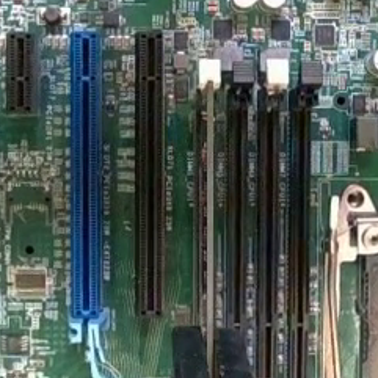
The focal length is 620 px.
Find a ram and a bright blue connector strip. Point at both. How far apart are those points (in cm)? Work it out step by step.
Ram: at (207, 213), depth ≈ 19.2 cm
Bright blue connector strip: at (82, 180), depth ≈ 19.6 cm
Offset in the image plane ≈ 4.1 cm
Depth offset = 19.6 − 19.2 = 0.4 cm
Distance = √(offset in the image plane² + depth offset²) = √(4.1² + 0.4²) = 4.1 cm
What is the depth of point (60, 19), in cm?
19.9
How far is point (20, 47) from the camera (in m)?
0.192
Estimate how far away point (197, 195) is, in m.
0.201
